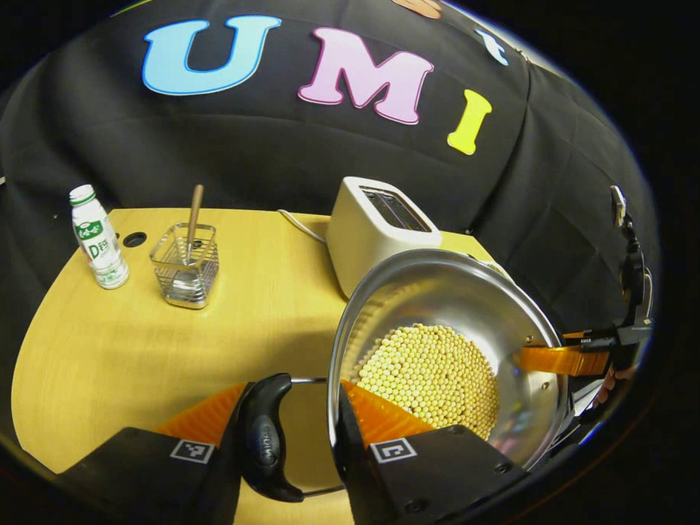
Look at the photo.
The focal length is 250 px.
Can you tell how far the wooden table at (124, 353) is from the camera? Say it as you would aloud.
eight inches
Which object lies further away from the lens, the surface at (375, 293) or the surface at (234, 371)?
the surface at (234, 371)
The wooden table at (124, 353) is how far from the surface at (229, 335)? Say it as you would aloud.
six inches
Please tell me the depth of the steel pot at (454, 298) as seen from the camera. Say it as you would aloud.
nine inches
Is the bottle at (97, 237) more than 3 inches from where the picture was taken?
yes
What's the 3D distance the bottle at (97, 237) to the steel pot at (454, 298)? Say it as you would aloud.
eighteen inches
